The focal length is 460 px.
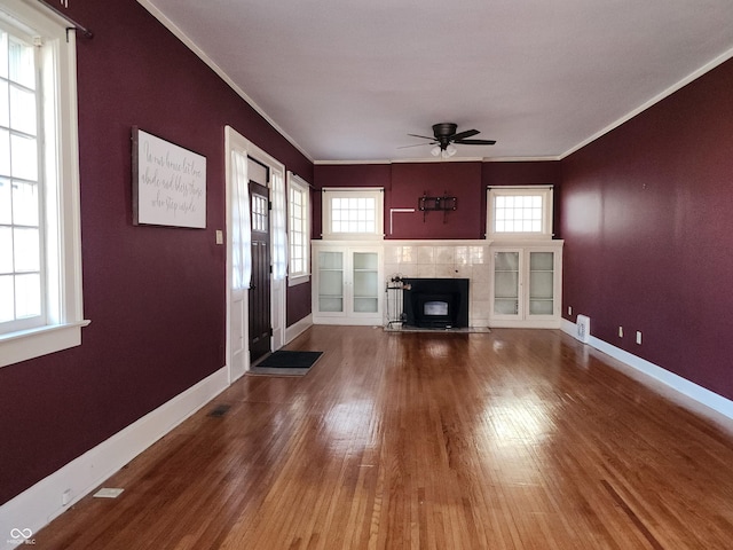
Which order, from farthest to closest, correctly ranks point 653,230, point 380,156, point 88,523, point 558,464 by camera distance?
point 380,156
point 653,230
point 558,464
point 88,523

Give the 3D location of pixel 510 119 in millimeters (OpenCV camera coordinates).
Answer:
(1689, -1823, 5438)

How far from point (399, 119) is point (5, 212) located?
4.22 m

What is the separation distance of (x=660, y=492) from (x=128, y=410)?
2989 millimetres

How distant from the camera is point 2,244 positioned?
6.52 ft

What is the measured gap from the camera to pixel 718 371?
3.70 metres

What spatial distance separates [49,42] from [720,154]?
4.57 metres

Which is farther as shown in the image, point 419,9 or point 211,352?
point 211,352

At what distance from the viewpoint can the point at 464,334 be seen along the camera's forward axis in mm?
7062

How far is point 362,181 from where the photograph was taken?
25.9ft

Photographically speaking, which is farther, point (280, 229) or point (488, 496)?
point (280, 229)

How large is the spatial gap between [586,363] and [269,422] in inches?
144

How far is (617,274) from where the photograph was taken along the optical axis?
548 centimetres

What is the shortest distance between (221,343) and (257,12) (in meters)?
2.62

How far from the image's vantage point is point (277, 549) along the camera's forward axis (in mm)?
1942

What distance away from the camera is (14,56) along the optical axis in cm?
206

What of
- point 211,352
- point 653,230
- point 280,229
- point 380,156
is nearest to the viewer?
point 211,352

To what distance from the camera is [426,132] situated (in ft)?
19.5

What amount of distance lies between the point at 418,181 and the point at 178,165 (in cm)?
505

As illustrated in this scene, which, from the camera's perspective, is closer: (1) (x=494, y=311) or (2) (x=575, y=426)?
(2) (x=575, y=426)

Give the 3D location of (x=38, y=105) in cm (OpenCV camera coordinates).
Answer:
(-152, -78, 214)

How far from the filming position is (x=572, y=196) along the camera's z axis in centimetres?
706

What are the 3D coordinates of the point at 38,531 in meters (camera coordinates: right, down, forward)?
(-1.44, 1.12, 2.03)
